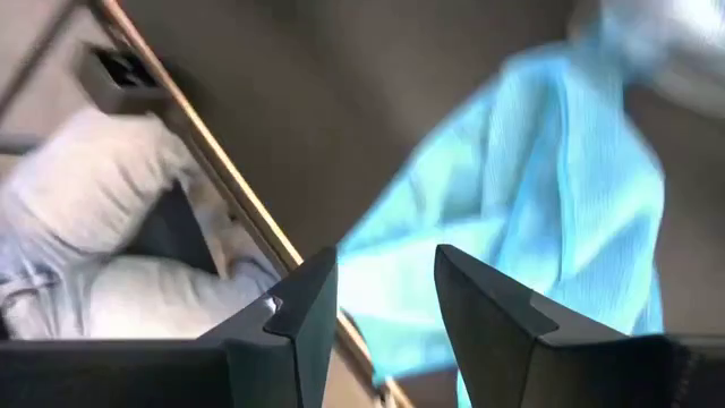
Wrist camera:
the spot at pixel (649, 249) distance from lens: 19.5cm
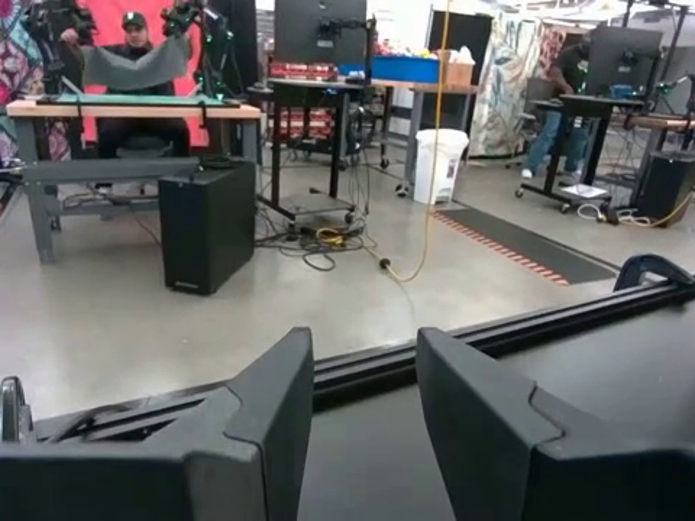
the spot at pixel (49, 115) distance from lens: 193.4cm
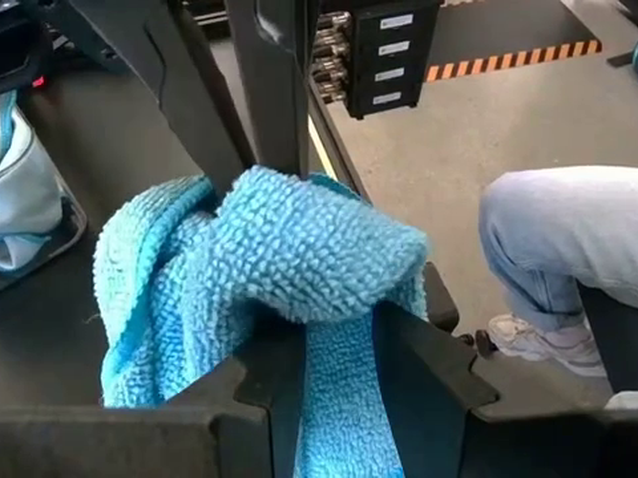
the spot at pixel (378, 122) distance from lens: 159.6cm
